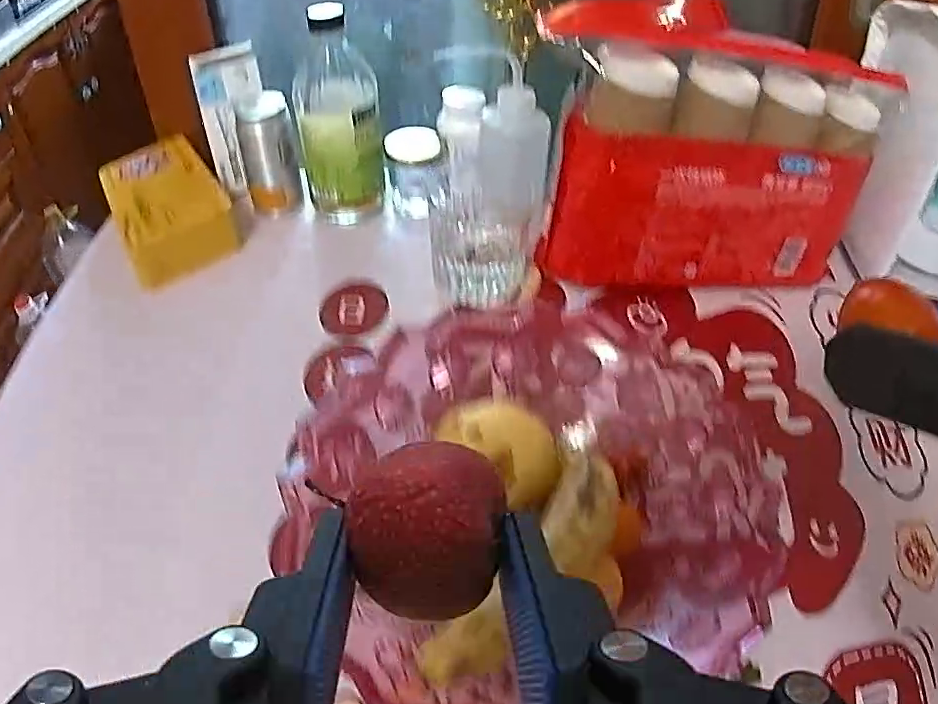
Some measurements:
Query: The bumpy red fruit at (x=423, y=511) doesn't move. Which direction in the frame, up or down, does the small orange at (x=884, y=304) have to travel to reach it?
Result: Down
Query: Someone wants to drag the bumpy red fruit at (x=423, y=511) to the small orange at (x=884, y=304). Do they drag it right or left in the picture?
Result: Right
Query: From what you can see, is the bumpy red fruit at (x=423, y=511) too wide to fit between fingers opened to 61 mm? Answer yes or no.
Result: No
